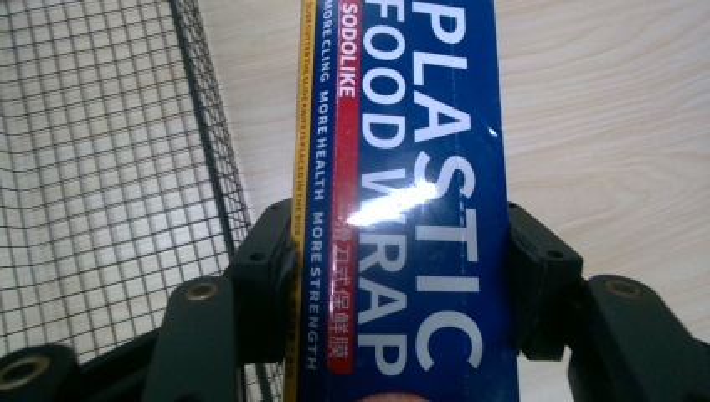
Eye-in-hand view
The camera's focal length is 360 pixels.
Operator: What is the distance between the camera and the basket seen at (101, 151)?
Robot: 256mm
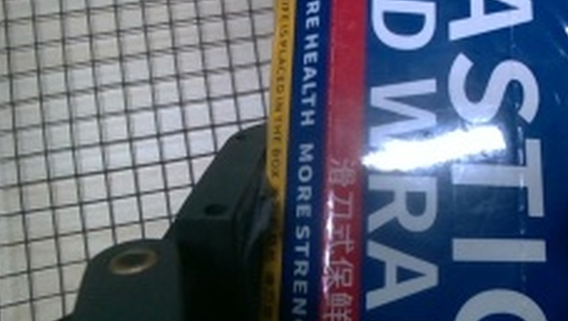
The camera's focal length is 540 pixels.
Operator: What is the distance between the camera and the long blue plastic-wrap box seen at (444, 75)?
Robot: 82mm
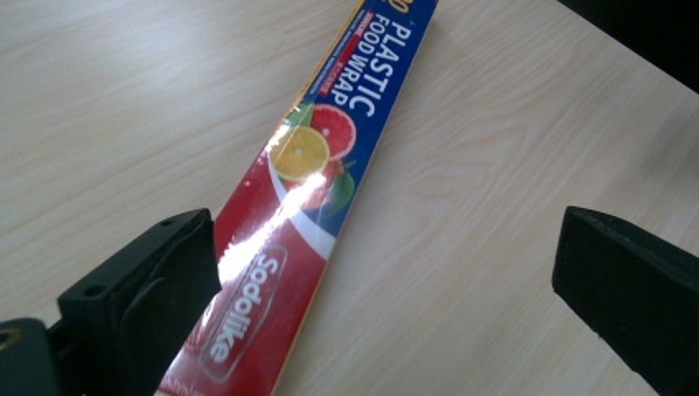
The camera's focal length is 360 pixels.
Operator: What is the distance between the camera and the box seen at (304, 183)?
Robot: 163mm
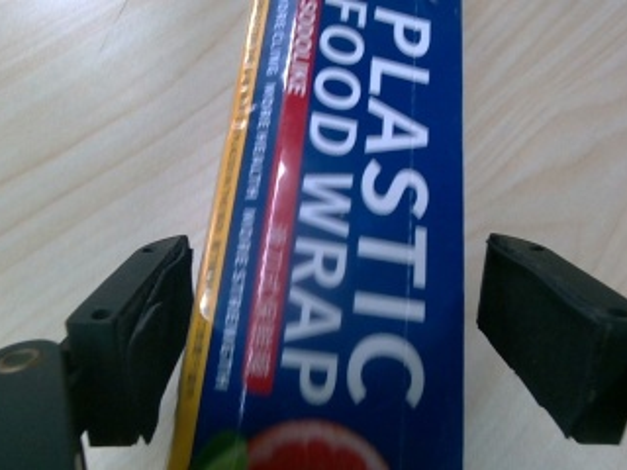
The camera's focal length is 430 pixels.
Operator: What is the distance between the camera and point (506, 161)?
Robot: 151mm
